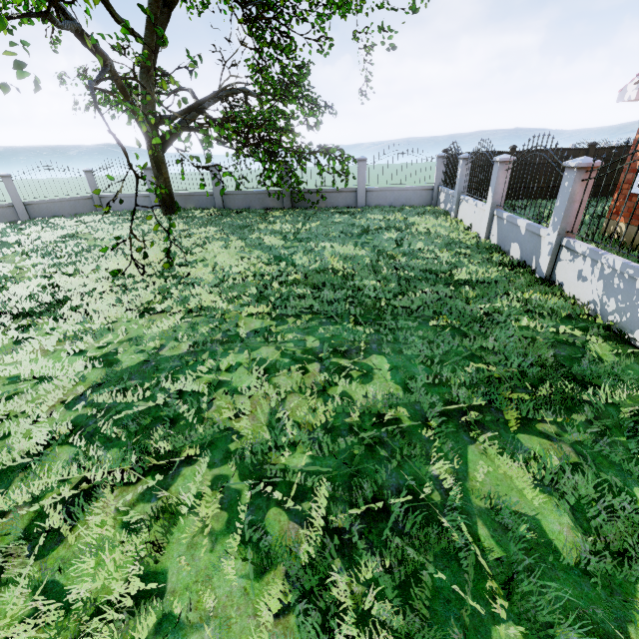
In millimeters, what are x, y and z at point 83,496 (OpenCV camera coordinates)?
(-2184, 1639, 2955)

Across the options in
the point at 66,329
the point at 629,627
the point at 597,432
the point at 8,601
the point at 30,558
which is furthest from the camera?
the point at 66,329

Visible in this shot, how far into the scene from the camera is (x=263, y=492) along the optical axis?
2895mm

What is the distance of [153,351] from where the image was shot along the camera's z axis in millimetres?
4957

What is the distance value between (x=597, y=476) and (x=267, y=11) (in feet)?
67.1

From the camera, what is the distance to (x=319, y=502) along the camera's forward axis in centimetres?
271

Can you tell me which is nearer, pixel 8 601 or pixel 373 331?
pixel 8 601

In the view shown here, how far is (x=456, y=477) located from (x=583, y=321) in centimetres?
415

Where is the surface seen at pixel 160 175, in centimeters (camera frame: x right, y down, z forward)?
(-731, -663, 1467)

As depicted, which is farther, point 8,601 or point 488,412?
point 488,412

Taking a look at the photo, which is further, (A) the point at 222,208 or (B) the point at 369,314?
(A) the point at 222,208

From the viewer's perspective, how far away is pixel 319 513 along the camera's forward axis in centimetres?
265

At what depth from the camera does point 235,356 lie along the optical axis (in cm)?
482

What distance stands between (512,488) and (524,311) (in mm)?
3693

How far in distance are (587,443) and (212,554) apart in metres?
3.62

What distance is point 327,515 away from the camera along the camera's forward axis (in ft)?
8.63

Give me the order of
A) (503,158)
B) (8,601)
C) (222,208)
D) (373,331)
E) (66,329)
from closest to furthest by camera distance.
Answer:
(8,601)
(373,331)
(66,329)
(503,158)
(222,208)

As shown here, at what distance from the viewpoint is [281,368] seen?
14.7 feet

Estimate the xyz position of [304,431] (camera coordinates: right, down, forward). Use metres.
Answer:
(-0.16, 1.19, 3.37)

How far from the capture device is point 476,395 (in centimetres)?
379

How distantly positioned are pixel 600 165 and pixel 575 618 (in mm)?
6377

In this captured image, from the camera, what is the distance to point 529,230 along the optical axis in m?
7.38

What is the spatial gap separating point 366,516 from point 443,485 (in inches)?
30.3
